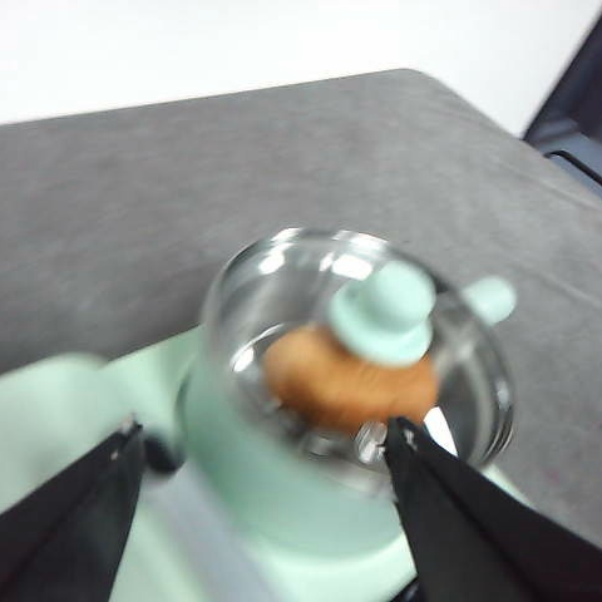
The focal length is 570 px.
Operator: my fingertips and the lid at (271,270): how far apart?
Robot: 0.197m.
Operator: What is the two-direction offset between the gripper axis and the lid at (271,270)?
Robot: Right: 0.001m; down: 0.023m.
